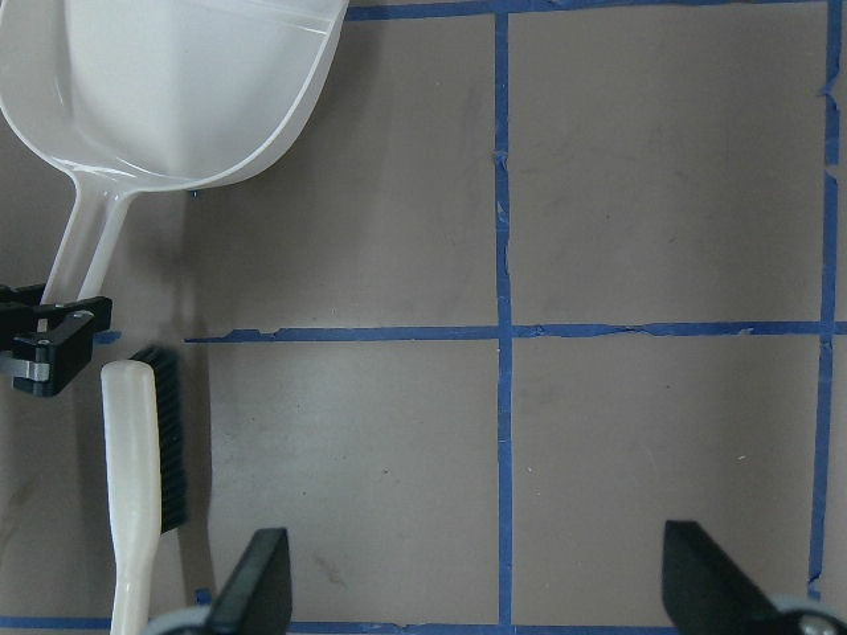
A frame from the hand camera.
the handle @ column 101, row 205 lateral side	left
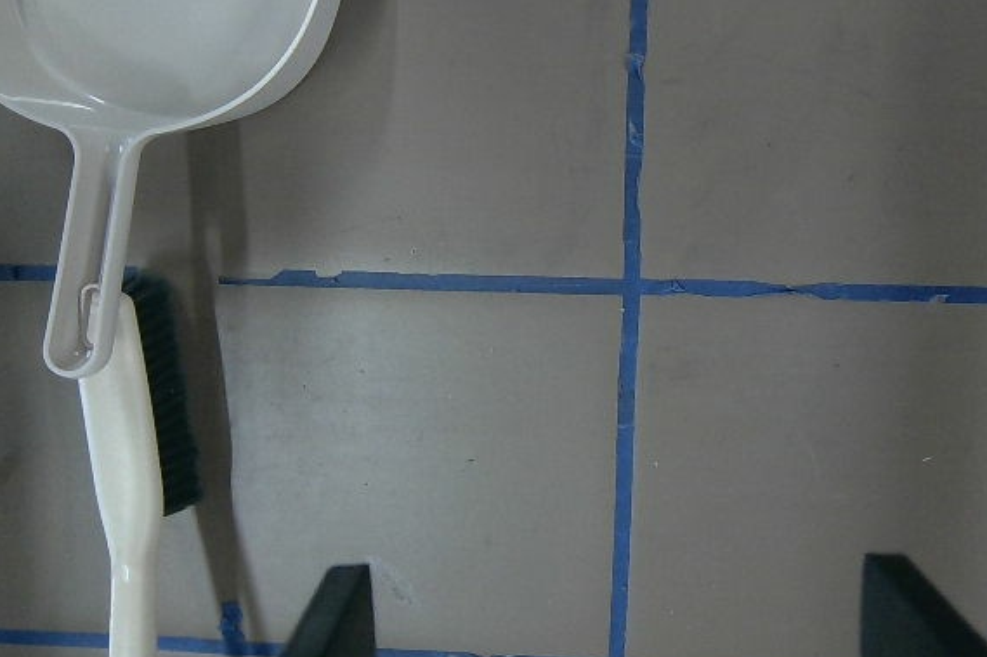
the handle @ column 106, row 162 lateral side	left
